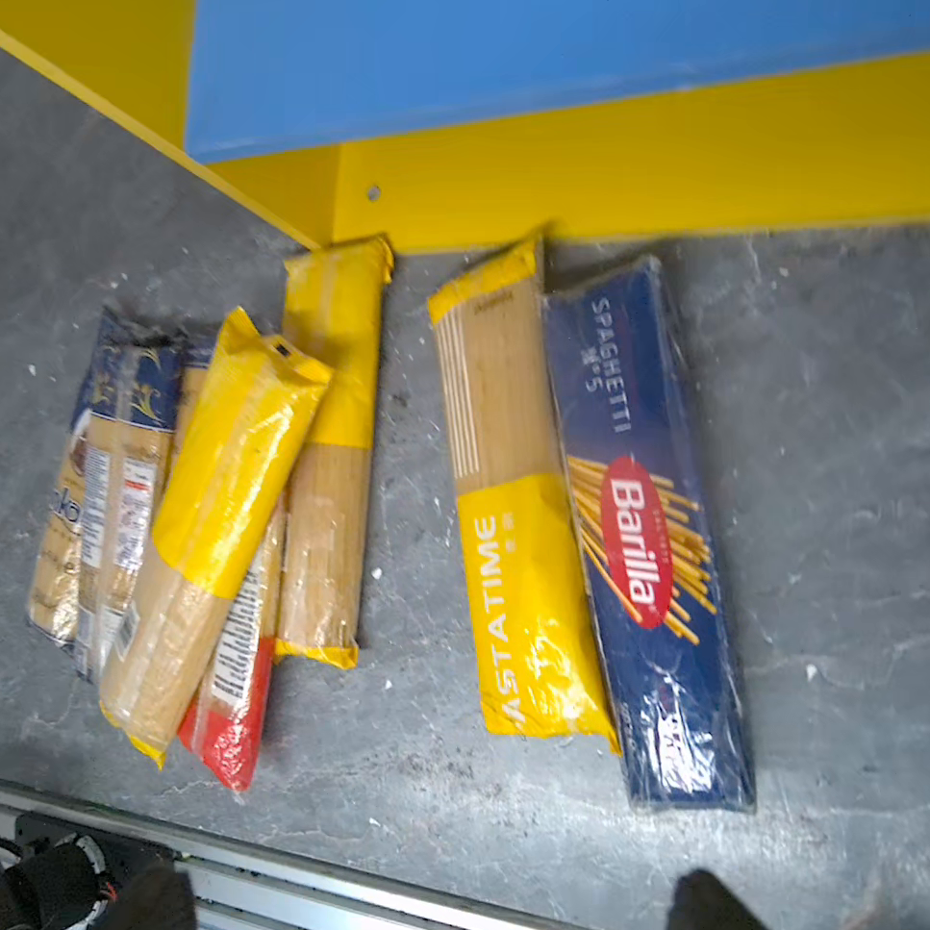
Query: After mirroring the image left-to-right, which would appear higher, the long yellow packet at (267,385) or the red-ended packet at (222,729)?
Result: the long yellow packet
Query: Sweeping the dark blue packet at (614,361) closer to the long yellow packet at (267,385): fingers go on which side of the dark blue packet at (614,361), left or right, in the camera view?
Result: right
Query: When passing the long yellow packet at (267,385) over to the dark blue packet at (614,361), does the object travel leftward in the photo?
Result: no
